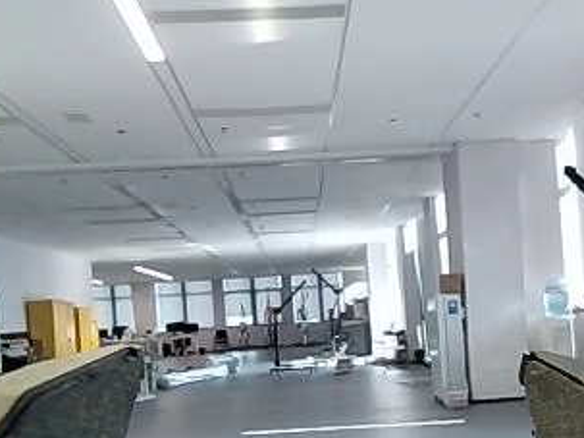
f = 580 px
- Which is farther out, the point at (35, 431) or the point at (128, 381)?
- The point at (128, 381).
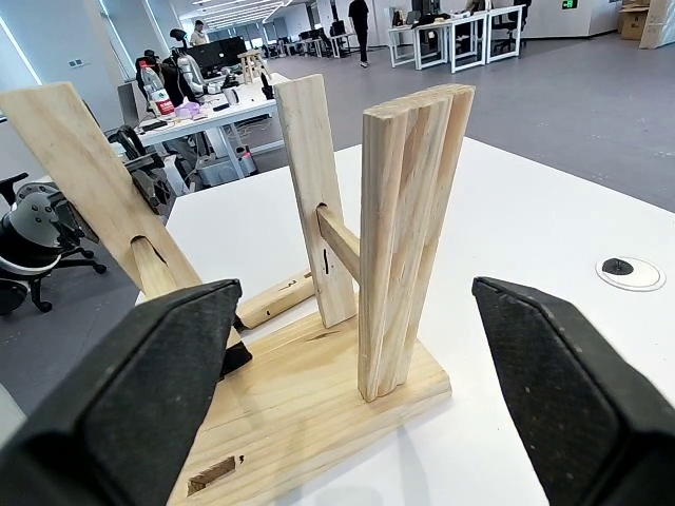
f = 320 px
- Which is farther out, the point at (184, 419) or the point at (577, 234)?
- The point at (577, 234).
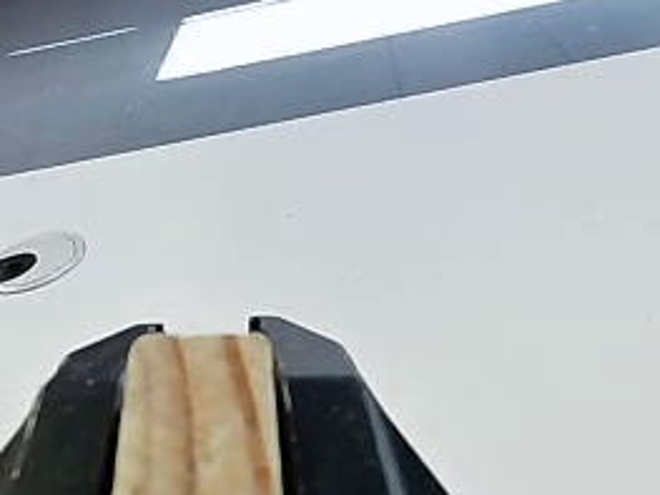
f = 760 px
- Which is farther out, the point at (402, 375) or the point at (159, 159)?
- The point at (159, 159).
